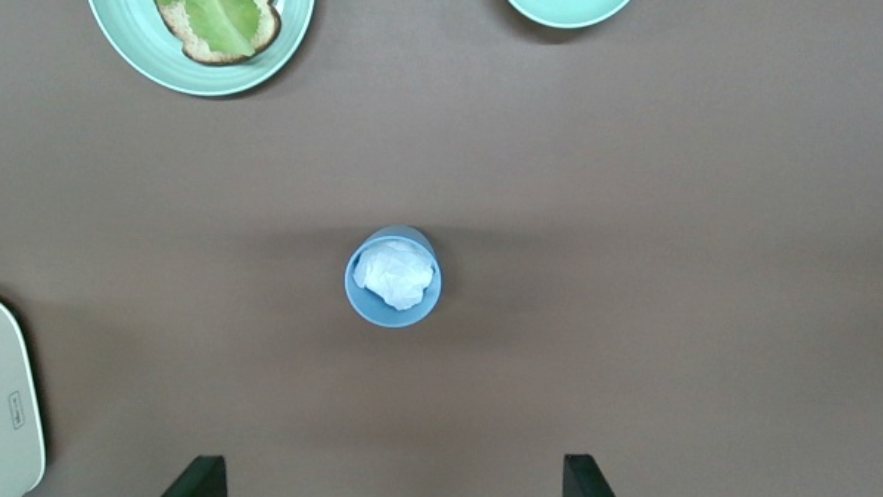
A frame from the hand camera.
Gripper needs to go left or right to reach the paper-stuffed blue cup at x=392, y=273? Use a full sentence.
From the hand's current position, the paper-stuffed blue cup at x=392, y=273 is to the left.
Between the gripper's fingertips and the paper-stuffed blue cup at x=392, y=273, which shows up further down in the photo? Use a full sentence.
In the photo, the gripper's fingertips appear further down.
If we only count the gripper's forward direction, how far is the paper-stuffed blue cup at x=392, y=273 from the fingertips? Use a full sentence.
The gripper's remaining advance to be level with the paper-stuffed blue cup at x=392, y=273 is 34.3 cm.
